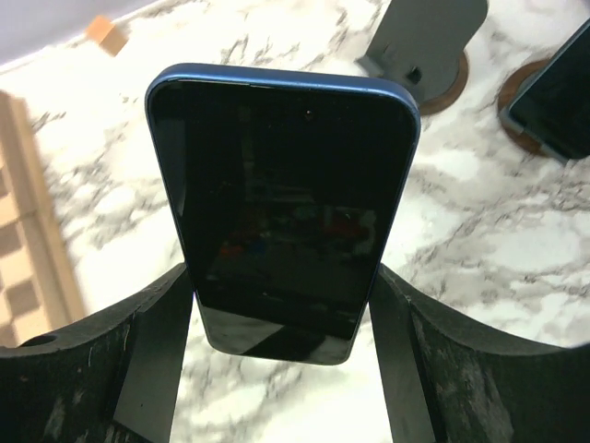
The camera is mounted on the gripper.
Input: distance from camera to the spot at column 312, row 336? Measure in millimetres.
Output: approx. 163 mm
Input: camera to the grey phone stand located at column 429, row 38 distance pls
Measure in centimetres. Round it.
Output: approx. 27 cm
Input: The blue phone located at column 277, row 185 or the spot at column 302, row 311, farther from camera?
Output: the spot at column 302, row 311
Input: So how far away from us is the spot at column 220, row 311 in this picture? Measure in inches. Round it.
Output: approx. 6 in
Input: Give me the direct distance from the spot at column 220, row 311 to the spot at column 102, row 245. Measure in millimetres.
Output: approx. 262 mm
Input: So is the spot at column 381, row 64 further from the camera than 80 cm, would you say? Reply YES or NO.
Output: NO
